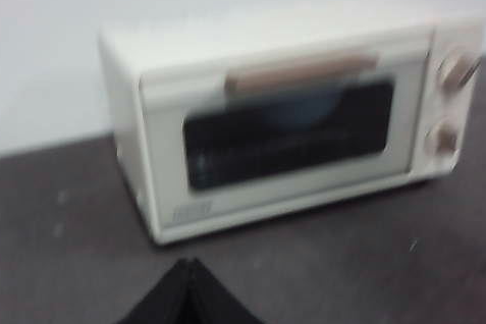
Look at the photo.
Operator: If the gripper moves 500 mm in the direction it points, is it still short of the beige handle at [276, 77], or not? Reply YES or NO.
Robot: NO
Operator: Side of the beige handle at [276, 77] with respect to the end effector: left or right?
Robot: Confirmed: right.
